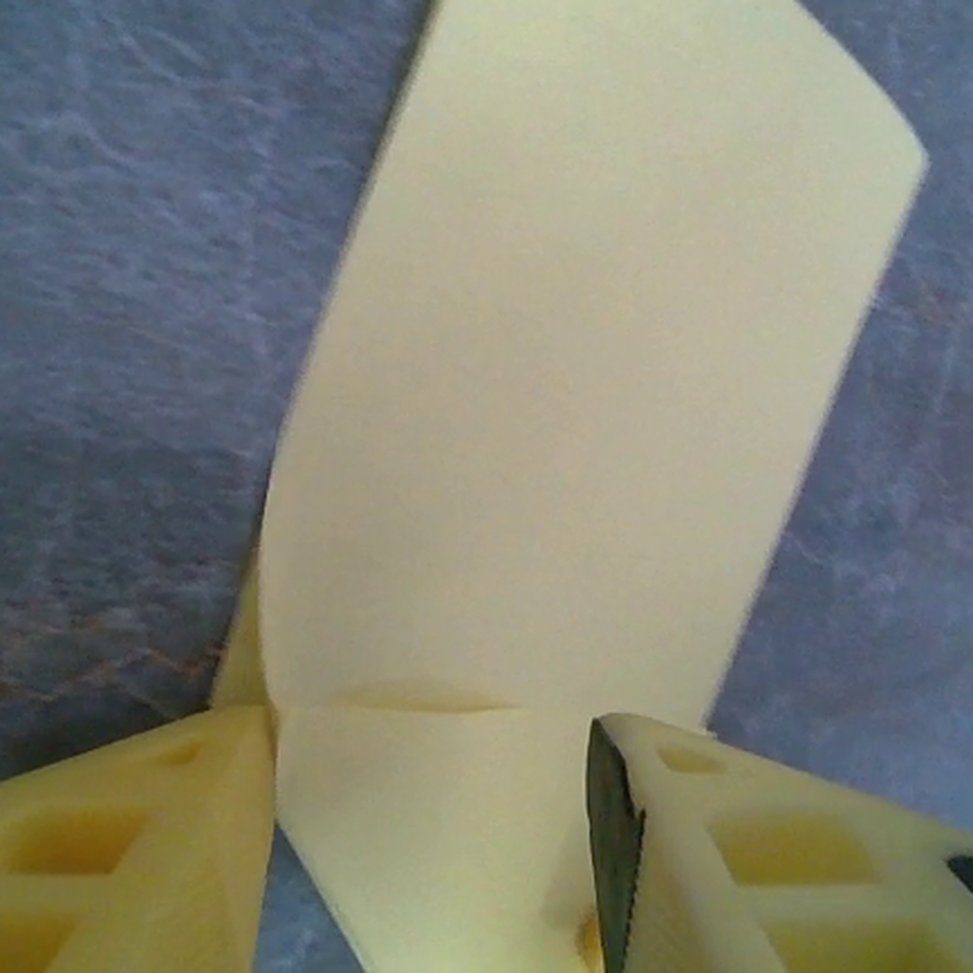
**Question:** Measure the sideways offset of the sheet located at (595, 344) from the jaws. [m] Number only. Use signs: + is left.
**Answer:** -0.021

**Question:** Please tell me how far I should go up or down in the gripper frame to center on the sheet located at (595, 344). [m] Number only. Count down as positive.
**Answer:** -0.031

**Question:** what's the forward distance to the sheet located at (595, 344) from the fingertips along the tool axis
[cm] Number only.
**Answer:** 4.5

